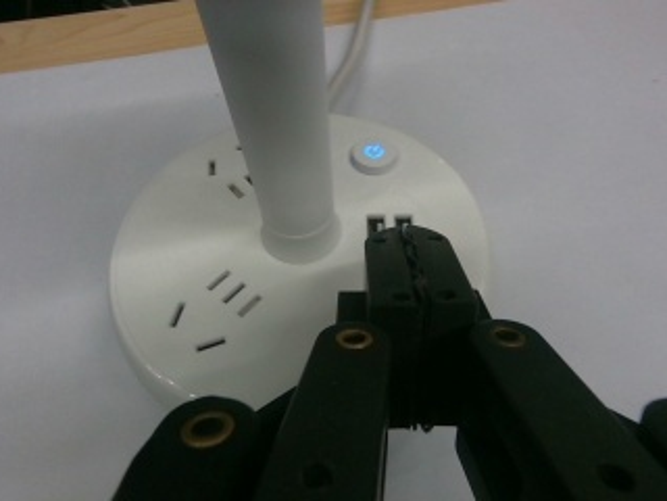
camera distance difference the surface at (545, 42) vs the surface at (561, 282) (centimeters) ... 8.7
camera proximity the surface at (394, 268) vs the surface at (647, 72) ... surface at (394, 268)
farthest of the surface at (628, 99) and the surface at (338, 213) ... surface at (628, 99)
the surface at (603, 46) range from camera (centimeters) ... 24.3
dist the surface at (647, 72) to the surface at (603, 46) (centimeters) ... 2.8
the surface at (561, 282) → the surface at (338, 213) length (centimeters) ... 8.6
